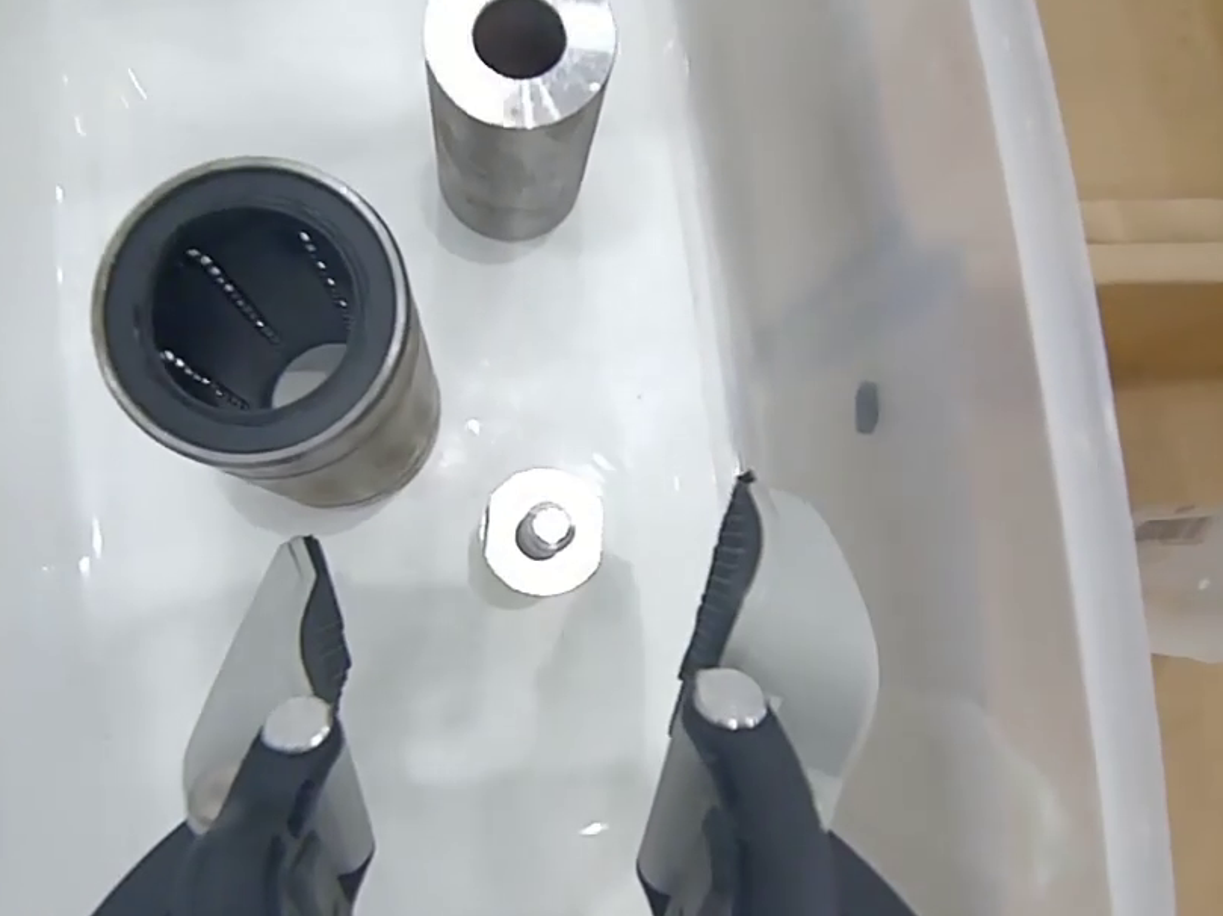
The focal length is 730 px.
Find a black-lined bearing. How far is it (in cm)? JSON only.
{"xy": [263, 363], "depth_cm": 17.3}
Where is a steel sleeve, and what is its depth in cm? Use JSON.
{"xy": [523, 97], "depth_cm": 13.9}
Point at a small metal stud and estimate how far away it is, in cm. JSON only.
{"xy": [541, 553], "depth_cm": 14.0}
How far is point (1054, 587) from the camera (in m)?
0.096
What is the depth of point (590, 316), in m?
0.190
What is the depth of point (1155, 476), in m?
0.190
